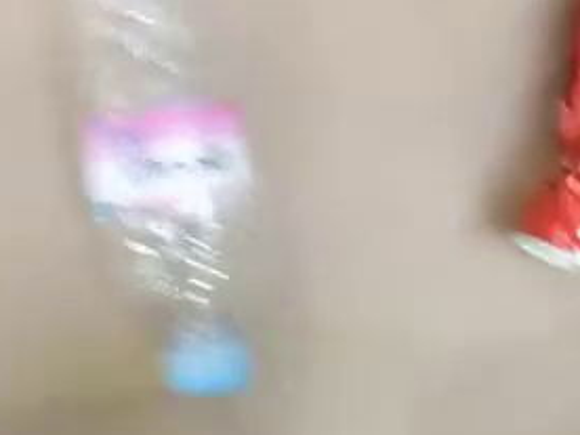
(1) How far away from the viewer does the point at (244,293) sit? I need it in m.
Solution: 0.311 meters
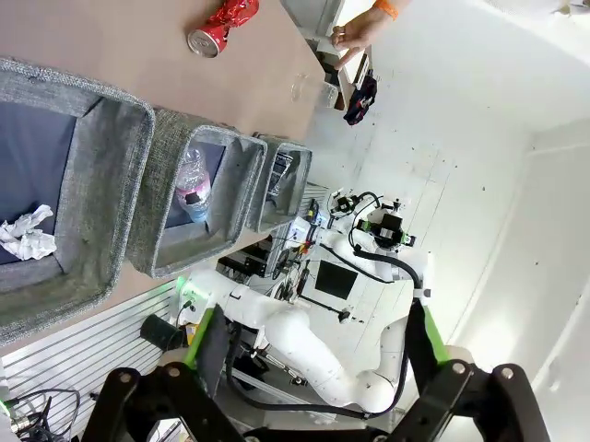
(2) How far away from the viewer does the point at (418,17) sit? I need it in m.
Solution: 2.027 meters
